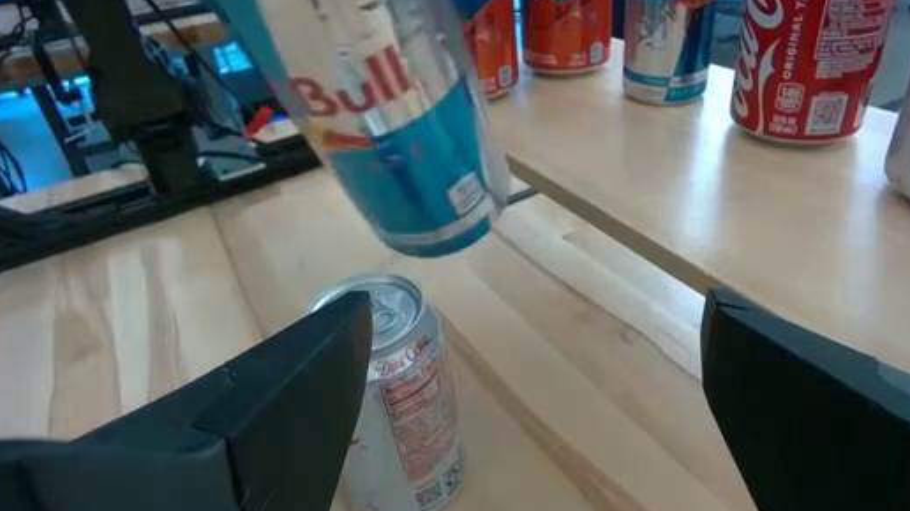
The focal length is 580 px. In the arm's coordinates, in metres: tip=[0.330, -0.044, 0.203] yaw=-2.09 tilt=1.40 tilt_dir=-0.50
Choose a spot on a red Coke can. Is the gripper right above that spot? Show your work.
Red Coke can: pixel (827, 16)
Where the gripper would land: below the image
Gap right in the image ≈ 0.144 m
Gap up in the image ≈ 0.185 m
Image right, in the arm's axes = (cos(yaw), sin(yaw)) = (cos(-2.09), sin(-2.09)) = (-0.496, -0.868)
Image up, in the arm's axes = (-sin(yaw), cos(yaw)) = (0.868, -0.496)
Move = gap right × image right + gap up × image up = 0.144 × (-0.496, -0.868) + 0.185 × (0.868, -0.496) = (0.089, -0.217) m
Goal = tip + move = (0.330, -0.044) + (0.089, -0.217) = (0.419, -0.261) m
Distance to move = √(0.089² + (-0.217)²) = 0.235 m
Lined up (within 0.02 m)? 0.235 ≥ 0.02, so no
